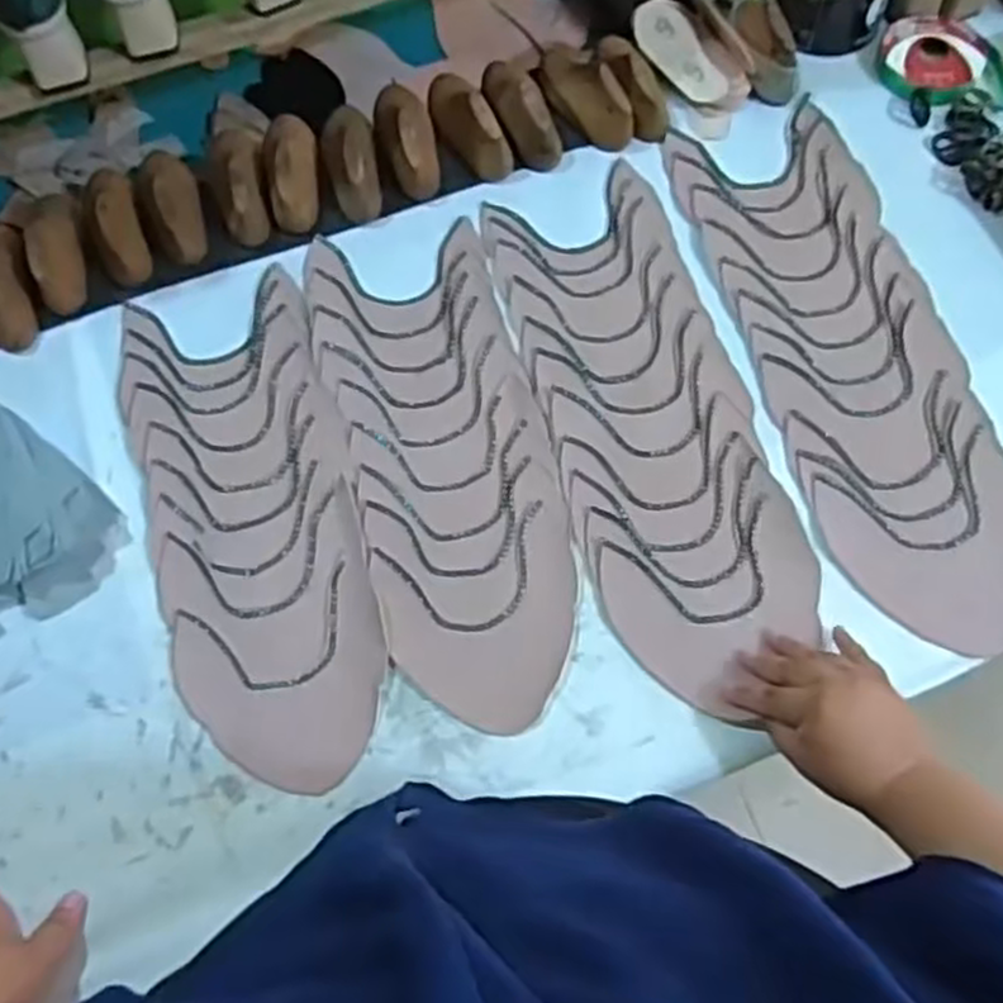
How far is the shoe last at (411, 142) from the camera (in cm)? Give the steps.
Edges: (389, 84), (427, 200)
True span ≈ 11.7 cm
Span in pixels = √((427 - 389)² + (200 - 84)²) = 122 px
Focal length ≈ 930 px
Distance = focal length × true span / span in pixels = 930 × 11.7 / 122 = 89.2 cm
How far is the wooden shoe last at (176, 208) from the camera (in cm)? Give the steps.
Edges: (159, 151), (182, 265)
True span ≈ 10.9 cm
Span in pixels = √((182 - 159)² + (265 - 151)²) = 116 px
Distance = focal length × true span / span in pixels = 930 × 10.9 / 116 = 87.4 cm
